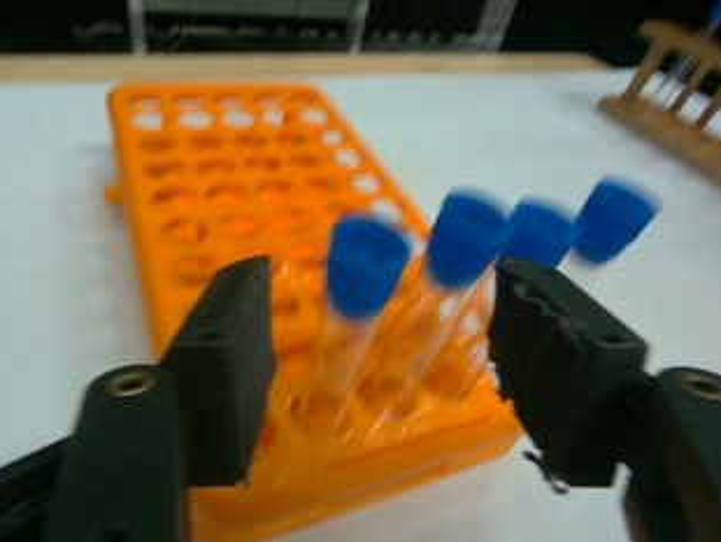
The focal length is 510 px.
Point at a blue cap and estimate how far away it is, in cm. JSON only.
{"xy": [368, 250], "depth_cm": 9.9}
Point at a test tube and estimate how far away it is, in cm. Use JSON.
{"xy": [468, 226], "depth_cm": 10.7}
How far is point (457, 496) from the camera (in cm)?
19.0
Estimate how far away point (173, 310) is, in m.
0.168
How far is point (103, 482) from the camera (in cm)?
5.4
